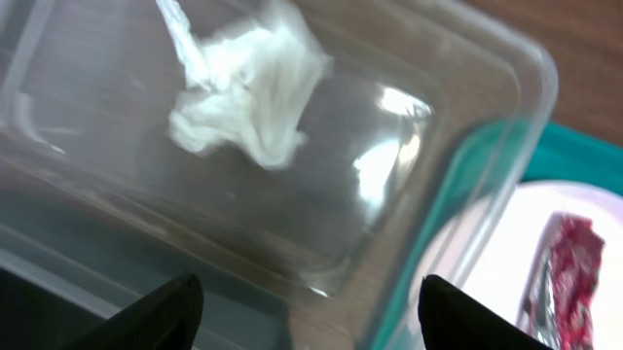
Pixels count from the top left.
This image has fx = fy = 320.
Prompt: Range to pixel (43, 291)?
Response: 261 mm

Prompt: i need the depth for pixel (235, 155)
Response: 249 mm

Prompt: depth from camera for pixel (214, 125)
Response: 249 mm

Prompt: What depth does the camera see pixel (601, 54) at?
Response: 238 mm

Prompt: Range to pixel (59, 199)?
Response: 256 mm

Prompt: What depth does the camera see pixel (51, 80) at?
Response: 249 mm

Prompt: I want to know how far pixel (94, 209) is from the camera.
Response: 256 mm

